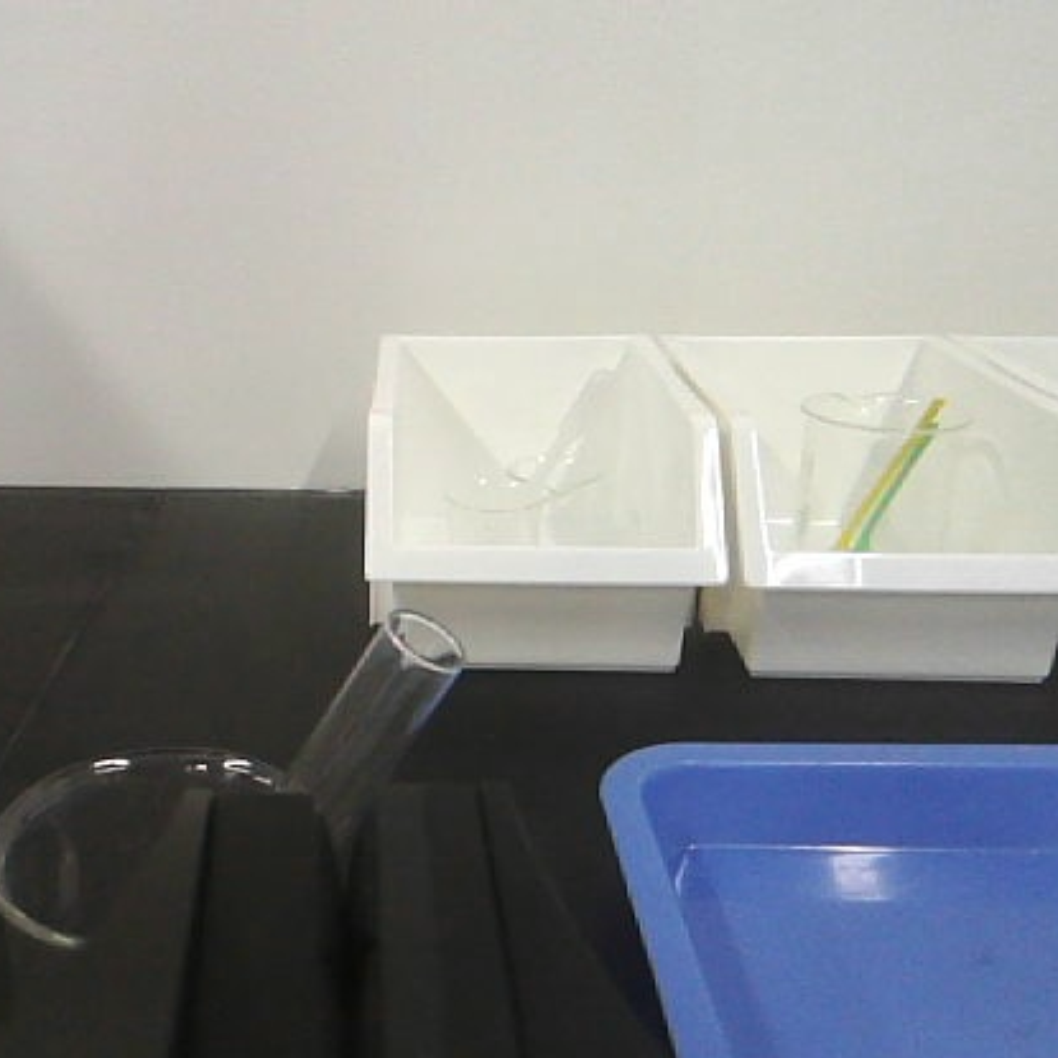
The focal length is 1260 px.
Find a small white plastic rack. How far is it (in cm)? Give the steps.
Location: (579, 574)
Endpoints: (368, 503), (722, 503)
Apparent size = 722 − 368 = 354 px
Actual size ≈ 15.2 cm
Depth = focal length × actual size / apparent size = 1260 × 15.2 / 354 = 54.1 cm
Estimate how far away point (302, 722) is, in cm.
53.5
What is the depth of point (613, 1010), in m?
0.08
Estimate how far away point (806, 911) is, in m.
0.41
